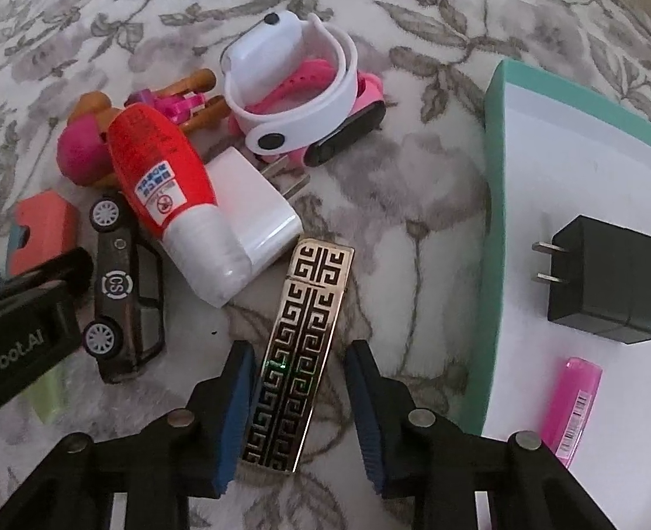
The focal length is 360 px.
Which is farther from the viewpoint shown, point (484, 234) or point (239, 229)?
point (484, 234)

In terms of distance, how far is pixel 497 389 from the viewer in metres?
0.119

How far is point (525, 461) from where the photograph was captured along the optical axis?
0.060m

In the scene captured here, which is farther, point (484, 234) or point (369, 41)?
point (369, 41)

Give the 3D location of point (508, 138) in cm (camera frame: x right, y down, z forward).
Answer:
(8.7, -5.8, 14.6)

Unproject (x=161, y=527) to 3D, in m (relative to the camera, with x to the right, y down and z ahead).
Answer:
(-0.027, 0.045, 0.044)

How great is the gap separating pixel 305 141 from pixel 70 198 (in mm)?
122

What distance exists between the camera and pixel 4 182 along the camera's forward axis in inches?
5.90

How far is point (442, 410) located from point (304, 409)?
0.052 meters

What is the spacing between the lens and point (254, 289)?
133 millimetres

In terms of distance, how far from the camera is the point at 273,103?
0.481 ft

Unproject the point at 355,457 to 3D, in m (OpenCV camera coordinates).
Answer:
(0.012, 0.070, 0.117)

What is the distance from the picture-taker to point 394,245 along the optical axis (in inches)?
5.39

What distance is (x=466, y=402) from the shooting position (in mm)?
112

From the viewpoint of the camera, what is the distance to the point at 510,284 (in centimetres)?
12.9

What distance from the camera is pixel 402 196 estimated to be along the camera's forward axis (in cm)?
14.2

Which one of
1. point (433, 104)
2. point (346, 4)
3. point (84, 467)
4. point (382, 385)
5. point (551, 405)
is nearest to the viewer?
point (84, 467)

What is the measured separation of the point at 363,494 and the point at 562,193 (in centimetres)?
15.2

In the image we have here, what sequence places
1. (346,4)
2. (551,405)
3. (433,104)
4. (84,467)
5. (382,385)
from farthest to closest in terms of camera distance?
(346,4)
(433,104)
(551,405)
(382,385)
(84,467)

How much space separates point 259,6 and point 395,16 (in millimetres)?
83

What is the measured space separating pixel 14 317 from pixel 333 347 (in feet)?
0.337

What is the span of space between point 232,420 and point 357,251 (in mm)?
79

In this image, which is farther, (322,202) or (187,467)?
(322,202)
